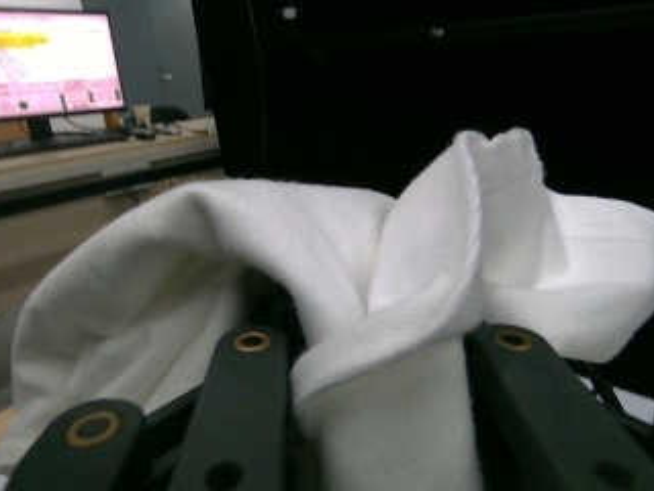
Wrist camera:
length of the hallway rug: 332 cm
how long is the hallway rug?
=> 332 cm
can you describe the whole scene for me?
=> a piece of white fabric is bunched up and held between the dark jaws of a gripper in the foreground. behind it is a large black area, and off to the left there's a desk with a lit screen and a keyboard on it. a grey wall or door is visible behind the desk.
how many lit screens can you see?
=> there's one lit screen.
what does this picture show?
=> it shows a gripper holding a folded piece of white cloth, with a desk and a computer screen in the background.
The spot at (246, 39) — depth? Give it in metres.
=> The spot at (246, 39) lies at roughly 1.44 m from the camera.
